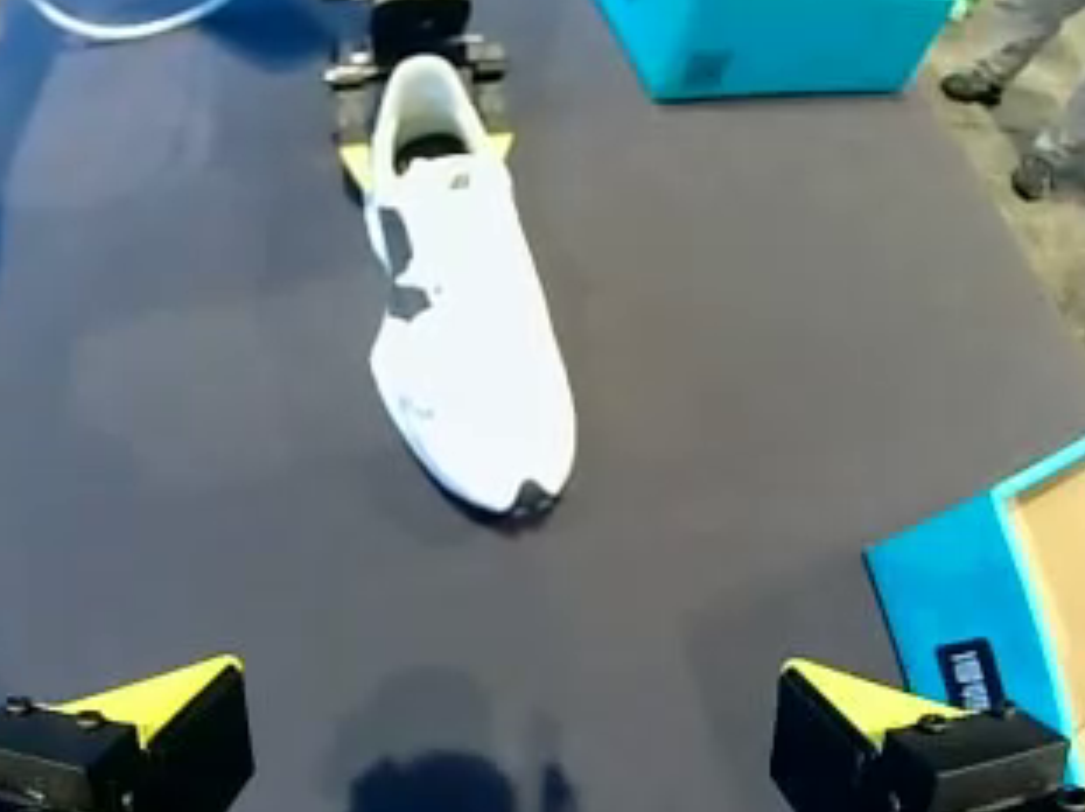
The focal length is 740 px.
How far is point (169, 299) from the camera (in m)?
0.48
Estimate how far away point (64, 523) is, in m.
0.41
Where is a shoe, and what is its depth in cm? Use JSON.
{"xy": [463, 358], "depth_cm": 40.5}
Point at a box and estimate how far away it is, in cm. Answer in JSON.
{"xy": [705, 33], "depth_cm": 52.8}
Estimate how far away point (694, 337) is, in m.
0.51
